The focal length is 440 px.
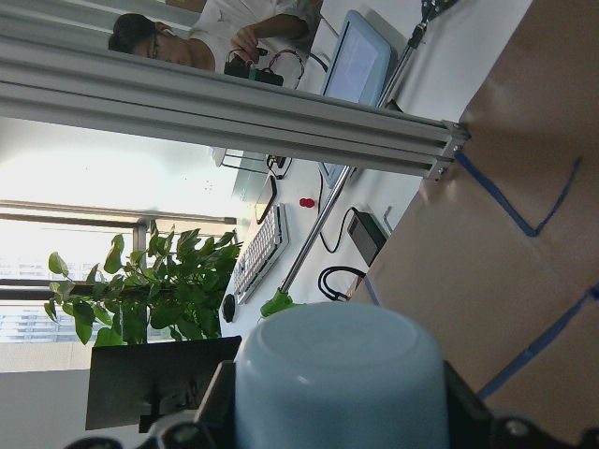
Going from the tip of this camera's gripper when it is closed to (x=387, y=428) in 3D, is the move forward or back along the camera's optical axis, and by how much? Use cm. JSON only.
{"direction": "back", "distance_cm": 5.9}

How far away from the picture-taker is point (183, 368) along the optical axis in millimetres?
1014

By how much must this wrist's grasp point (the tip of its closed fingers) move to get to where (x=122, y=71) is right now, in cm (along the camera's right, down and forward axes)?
(-15.5, -18.0, 18.7)

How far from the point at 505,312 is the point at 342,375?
0.39 meters

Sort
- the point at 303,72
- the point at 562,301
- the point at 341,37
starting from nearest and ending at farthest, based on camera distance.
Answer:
1. the point at 562,301
2. the point at 341,37
3. the point at 303,72

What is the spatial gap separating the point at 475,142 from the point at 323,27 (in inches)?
27.33

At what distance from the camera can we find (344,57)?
870mm

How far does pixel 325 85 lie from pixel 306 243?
1.147 feet

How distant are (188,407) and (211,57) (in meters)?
1.02

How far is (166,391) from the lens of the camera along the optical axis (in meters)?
1.07

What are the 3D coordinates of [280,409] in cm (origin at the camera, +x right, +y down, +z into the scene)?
(-0.5, 4.4, 10.3)

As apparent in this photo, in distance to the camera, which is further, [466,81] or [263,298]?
[263,298]

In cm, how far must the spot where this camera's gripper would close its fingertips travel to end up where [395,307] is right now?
45.5

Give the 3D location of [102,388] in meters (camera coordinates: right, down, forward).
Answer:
(-0.453, 0.374, 0.990)

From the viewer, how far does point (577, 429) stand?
360 millimetres

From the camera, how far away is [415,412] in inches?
4.17

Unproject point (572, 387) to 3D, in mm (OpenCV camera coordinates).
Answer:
(229, 138, 367)

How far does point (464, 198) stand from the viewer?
493 mm

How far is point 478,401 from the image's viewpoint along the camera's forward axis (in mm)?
123

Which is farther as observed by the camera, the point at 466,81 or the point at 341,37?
the point at 341,37

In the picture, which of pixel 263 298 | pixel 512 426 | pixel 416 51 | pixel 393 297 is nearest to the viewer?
pixel 512 426

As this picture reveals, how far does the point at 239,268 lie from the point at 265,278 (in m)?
0.20

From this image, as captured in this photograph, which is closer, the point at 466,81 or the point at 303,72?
the point at 466,81

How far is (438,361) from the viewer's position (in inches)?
4.65

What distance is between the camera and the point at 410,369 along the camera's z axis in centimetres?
10.7

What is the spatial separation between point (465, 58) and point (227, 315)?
122.2 cm

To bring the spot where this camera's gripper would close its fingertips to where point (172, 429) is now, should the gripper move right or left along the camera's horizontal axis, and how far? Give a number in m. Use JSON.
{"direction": "left", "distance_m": 0.043}
